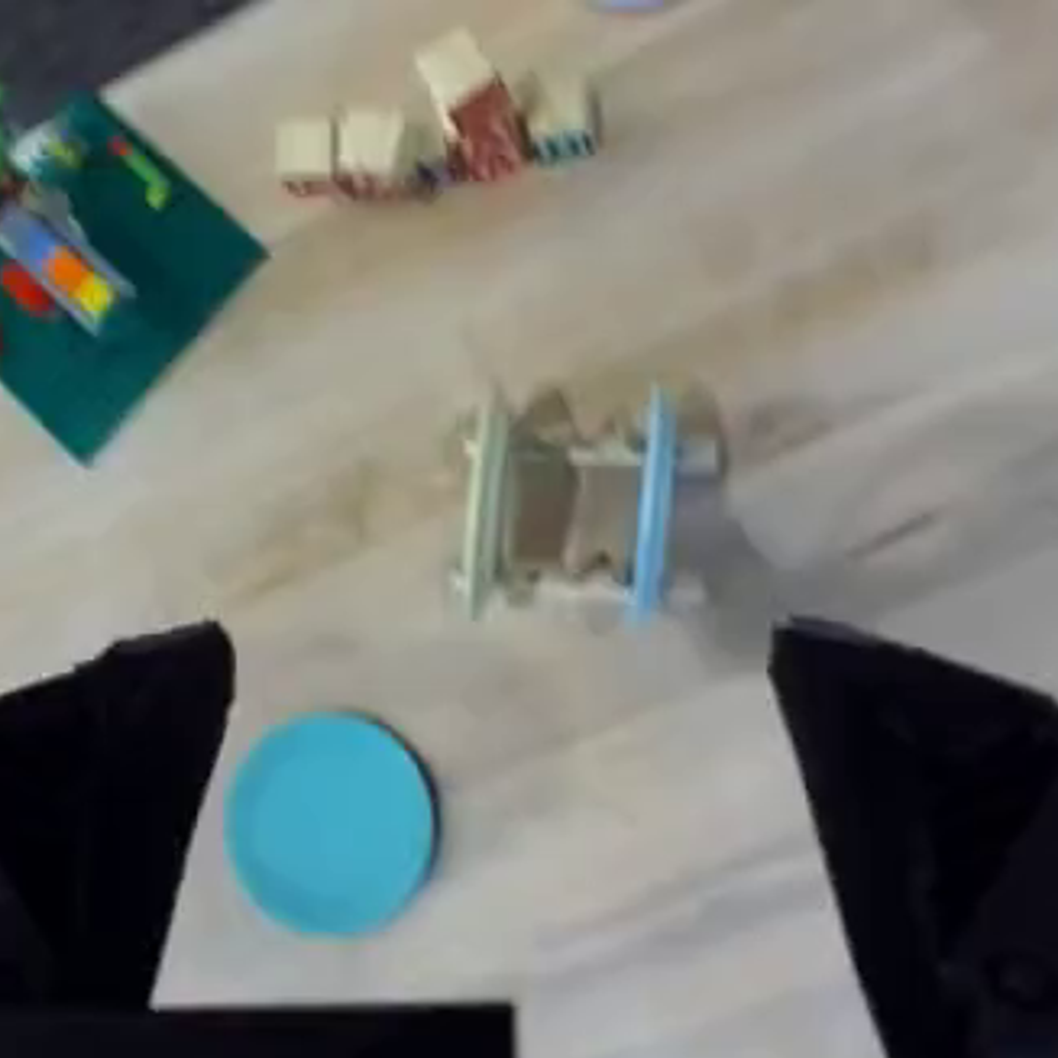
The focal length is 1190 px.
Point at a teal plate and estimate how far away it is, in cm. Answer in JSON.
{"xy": [334, 823], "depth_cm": 61.2}
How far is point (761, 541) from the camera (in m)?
0.576
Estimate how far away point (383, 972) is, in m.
0.605
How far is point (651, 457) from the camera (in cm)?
48.3
